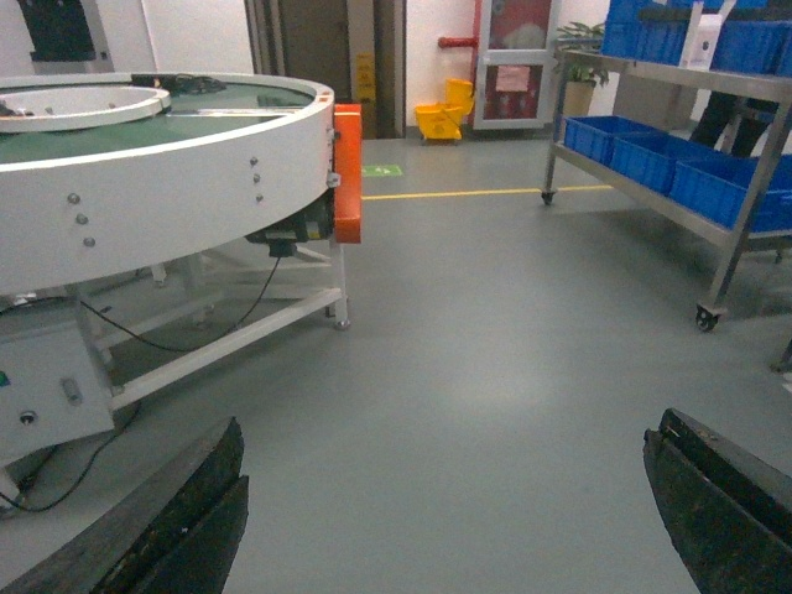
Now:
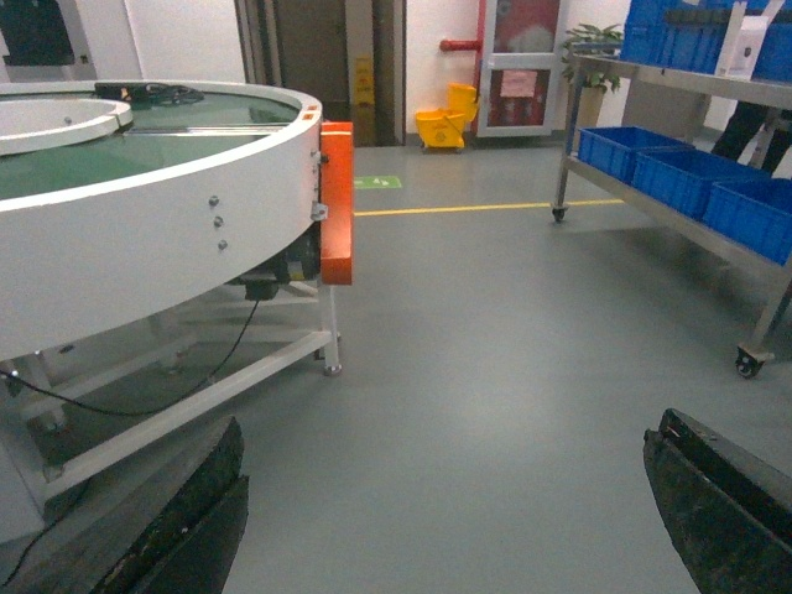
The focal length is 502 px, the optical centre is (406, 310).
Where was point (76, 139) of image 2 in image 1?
[129, 117]
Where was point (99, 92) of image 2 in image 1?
[135, 82]
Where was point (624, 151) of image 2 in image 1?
[603, 136]
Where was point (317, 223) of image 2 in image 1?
[331, 189]
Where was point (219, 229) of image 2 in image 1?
[257, 184]
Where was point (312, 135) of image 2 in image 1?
[327, 114]
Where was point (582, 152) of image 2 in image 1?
[567, 139]
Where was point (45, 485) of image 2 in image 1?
[111, 398]
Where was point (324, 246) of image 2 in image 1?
[338, 209]
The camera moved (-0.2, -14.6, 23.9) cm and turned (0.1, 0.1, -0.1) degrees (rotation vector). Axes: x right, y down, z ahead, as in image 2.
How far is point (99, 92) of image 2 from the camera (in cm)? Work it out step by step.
In image 1: (135, 82)
Lens distortion: small
Corrected for the turn = (135, 82) rotated by (-0.1, -0.1, 0.1) degrees = (134, 82)
Shift in x = 134 − 99 = 35 px
Pixels from centre = 134 − 406 = -272 px
Depth = (focal length × move right − pixels from centre × move ahead) ÷ shift = (502 × (-0.2) − (-272) × 23.9) ÷ 35 = (-100.4 − (-6500.8)) ÷ 35 = 6400.4 ÷ 35 = 182.9 cm
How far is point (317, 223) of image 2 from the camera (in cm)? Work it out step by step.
In image 1: (331, 189)
Lens distortion: small
Corrected for the turn = (331, 189) rotated by (-0.1, -0.1, 0.1) degrees = (330, 190)
Shift in y = 190 − 223 = -33 px
Pixels from centre = 190 − 310 = -120 px
Depth = (focal length × move down − pixels from centre × move ahead) ÷ shift = (502 × (-14.6) − (-120) × 23.9) ÷ (-33) = (-7329.2 − (-2868)) ÷ (-33) = -4461.2 ÷ (-33) = 135.2 cm
